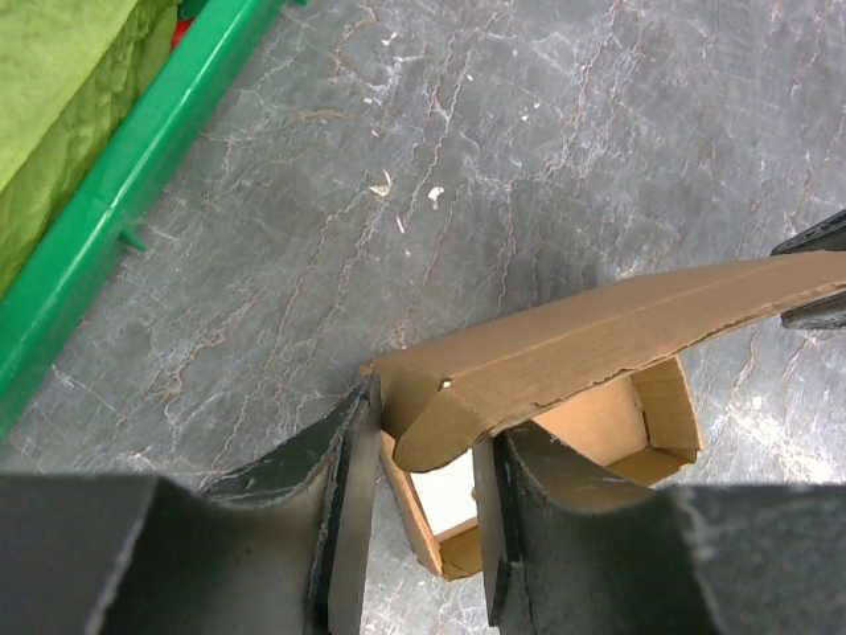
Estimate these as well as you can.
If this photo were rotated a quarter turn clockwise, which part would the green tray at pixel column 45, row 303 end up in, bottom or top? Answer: top
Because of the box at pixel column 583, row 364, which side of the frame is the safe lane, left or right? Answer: left
